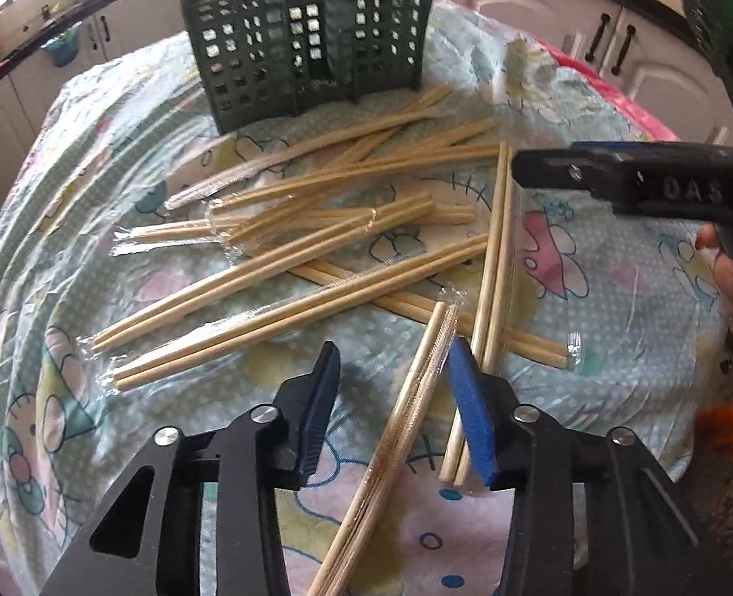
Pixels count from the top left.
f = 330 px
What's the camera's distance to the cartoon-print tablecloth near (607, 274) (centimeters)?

15.3

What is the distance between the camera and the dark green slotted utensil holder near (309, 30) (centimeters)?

17.0

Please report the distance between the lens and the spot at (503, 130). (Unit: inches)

8.4

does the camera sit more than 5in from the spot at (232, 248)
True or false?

True.

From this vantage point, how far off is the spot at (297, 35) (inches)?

6.7

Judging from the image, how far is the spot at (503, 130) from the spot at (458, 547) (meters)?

0.258

